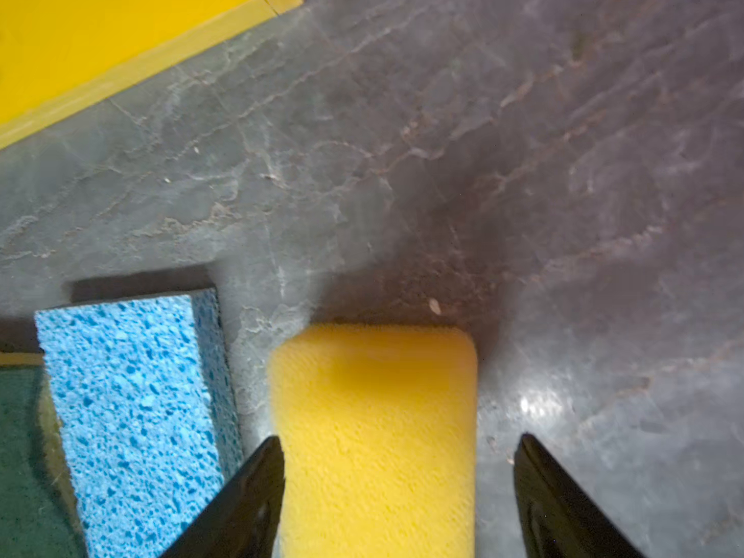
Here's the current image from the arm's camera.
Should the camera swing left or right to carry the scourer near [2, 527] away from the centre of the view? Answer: Right
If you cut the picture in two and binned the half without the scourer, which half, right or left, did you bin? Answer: Right
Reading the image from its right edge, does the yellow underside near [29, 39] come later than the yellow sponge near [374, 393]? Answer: Yes
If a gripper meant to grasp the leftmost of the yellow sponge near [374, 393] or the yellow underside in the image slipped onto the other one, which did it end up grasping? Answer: The yellow sponge
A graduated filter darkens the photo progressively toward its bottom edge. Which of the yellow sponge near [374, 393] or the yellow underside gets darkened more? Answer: The yellow sponge
